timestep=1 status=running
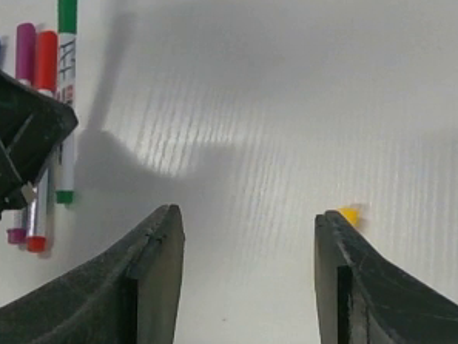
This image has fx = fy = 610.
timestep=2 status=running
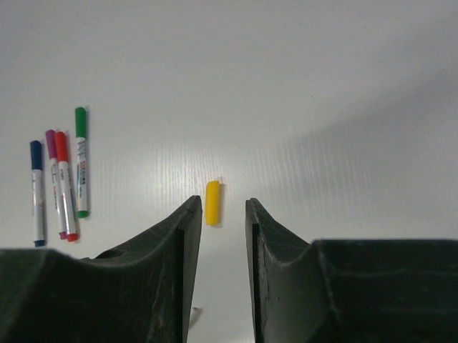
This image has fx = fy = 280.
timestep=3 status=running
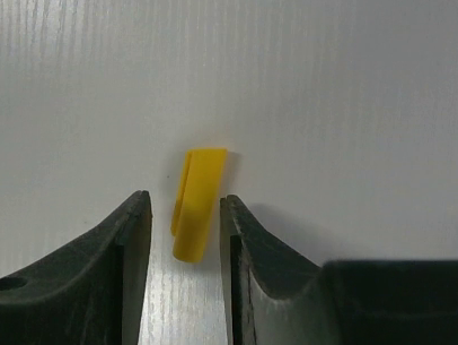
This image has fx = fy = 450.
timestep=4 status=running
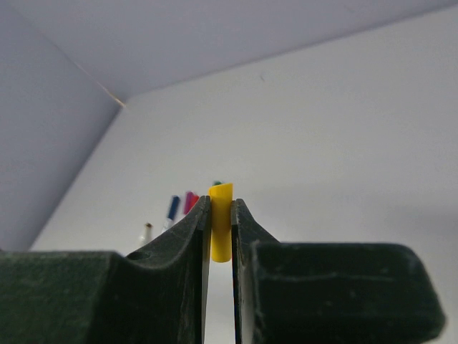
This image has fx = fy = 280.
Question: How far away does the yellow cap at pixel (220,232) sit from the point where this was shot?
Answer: Approximately 5.8 inches.

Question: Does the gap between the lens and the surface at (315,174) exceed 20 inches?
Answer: No.

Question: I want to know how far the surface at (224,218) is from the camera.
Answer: Approximately 5.8 inches.

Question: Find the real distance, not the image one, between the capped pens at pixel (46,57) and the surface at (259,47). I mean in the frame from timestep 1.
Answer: Approximately 5.5 inches.

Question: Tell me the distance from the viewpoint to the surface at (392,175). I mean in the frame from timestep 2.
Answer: Approximately 8.8 inches.

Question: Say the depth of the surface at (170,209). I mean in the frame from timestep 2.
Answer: Approximately 11.3 inches.

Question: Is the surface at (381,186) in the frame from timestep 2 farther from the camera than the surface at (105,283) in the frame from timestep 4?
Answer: Yes.

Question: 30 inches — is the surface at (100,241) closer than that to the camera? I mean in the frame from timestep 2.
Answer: Yes.

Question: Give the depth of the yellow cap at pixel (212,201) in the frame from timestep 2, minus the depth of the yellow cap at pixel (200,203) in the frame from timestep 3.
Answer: 4.3 inches.

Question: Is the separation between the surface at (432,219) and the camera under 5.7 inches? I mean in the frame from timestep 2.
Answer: No.

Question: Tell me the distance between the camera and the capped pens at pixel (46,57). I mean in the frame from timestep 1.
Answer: Approximately 15.3 inches.

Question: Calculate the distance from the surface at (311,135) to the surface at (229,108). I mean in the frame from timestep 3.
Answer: Approximately 1.2 inches.

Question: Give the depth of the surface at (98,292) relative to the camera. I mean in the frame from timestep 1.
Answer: Approximately 3.7 inches.

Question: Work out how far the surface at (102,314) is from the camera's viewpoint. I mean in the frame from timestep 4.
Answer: Approximately 1.4 inches.

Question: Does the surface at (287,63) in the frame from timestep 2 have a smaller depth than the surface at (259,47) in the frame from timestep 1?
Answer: Yes.

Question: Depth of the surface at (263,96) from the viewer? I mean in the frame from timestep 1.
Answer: Approximately 13.1 inches.

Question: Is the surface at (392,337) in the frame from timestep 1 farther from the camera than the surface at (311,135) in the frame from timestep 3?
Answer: No.

